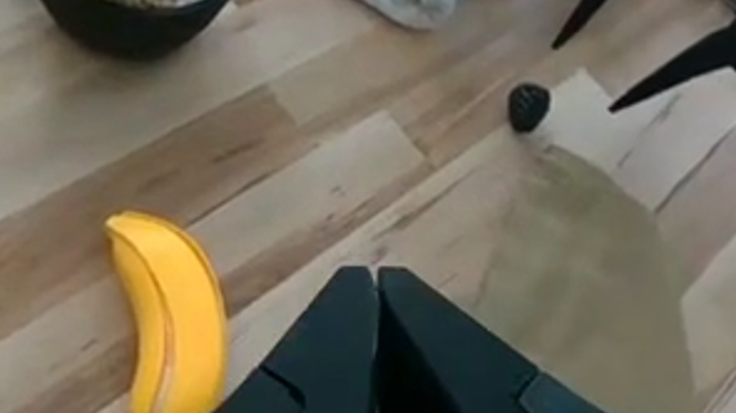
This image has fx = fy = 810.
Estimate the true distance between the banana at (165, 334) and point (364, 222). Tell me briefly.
Straight line: 126 mm.
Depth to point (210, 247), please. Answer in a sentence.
It's about 356 mm away.
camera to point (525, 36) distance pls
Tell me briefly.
Approximately 504 mm.
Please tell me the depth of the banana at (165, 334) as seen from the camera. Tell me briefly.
Maybe 302 mm.
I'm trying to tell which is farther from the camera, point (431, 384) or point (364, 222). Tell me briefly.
Farther: point (364, 222)
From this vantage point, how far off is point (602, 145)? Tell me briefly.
Approximately 488 mm.
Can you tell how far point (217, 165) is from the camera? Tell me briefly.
About 376 mm from the camera.
